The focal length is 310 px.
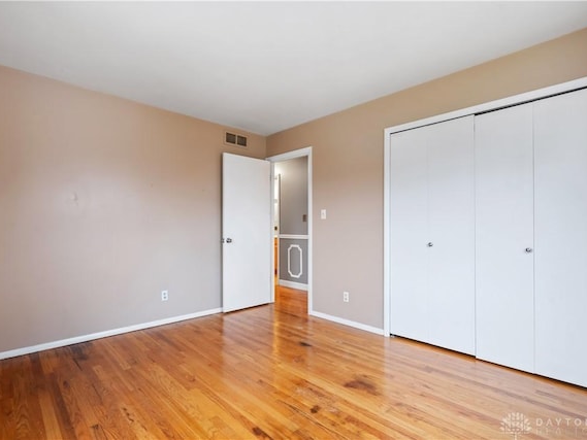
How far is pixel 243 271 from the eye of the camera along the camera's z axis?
4.14 meters

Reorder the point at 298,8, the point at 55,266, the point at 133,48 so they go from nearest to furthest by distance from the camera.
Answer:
the point at 298,8 < the point at 133,48 < the point at 55,266

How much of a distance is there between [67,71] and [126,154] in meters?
0.86

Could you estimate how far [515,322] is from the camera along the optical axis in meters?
2.42

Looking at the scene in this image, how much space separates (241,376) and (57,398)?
1.19 meters

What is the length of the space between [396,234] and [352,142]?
1149 mm

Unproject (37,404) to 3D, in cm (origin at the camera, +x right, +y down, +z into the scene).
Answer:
(-160, 116, 188)

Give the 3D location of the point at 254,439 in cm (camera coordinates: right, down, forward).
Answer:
(-20, 114, 159)

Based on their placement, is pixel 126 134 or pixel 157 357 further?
pixel 126 134

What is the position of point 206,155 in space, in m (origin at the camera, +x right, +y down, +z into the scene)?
(-1.11, -0.83, 3.91)

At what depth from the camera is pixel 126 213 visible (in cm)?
322

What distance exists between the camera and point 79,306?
290 centimetres

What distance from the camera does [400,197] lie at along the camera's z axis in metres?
3.08

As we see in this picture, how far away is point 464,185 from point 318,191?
1641 millimetres

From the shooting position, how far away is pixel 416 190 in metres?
2.98

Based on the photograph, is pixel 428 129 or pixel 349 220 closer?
pixel 428 129

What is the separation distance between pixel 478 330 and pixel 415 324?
21.1 inches

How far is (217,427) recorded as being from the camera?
169 centimetres

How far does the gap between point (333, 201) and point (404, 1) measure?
2.11 m

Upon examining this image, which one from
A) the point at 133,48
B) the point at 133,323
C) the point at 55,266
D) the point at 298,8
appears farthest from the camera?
the point at 133,323

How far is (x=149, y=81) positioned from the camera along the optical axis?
2834mm

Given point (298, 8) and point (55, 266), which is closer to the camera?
point (298, 8)

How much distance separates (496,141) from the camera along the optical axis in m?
2.52
